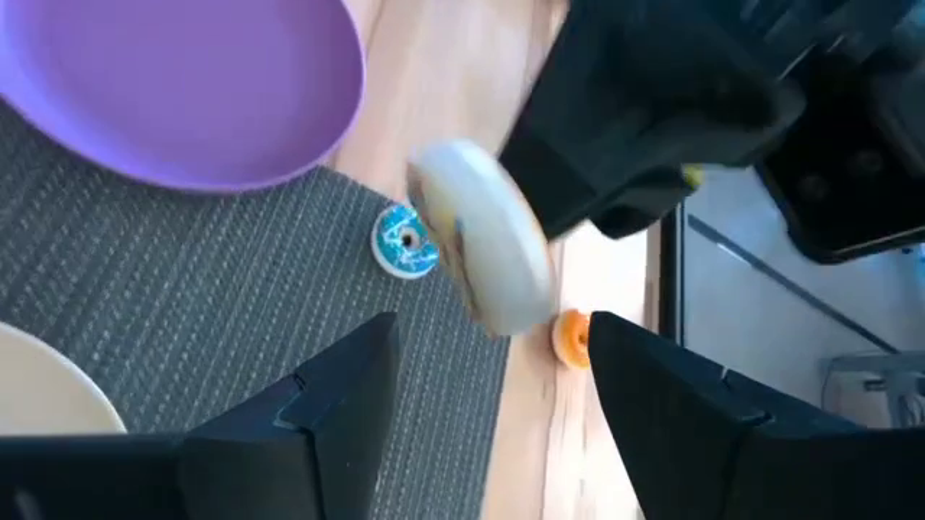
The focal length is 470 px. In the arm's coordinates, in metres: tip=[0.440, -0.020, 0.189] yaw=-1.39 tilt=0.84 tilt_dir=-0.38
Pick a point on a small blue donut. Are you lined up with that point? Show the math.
Small blue donut: at (406, 253)
Where the gripper would land if it went straight down: (300, 386)
Gap right in the picture ≈ 0.054 m
Gap up in the picture ≈ 0.086 m
Picture right, in the arm's axes = (cos(yaw), sin(yaw)) = (cos(-1.39), sin(-1.39)) = (0.180, -0.984)
Picture up, in the arm's axes = (-sin(yaw), cos(yaw)) = (0.984, 0.180)
Move = gap right × picture right + gap up × picture up = 0.054 × (0.180, -0.984) + 0.086 × (0.984, 0.180) = (0.094, -0.038) m
Target = tip + move = (0.440, -0.020) + (0.094, -0.038) = (0.534, -0.058) m
Distance to move = √(0.094² + (-0.038)²) = 0.101 m
Lined up (within 0.02 m)? 0.101 ≥ 0.02, so no
